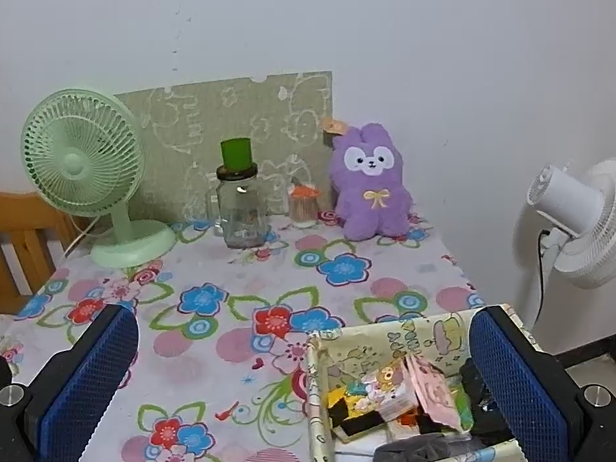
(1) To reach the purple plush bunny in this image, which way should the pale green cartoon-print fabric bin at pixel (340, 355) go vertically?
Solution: up
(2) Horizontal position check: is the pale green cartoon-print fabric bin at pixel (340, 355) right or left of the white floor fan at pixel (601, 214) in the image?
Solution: left
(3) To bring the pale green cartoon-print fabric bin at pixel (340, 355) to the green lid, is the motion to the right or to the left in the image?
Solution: left
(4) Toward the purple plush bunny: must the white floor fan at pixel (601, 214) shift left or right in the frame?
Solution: left
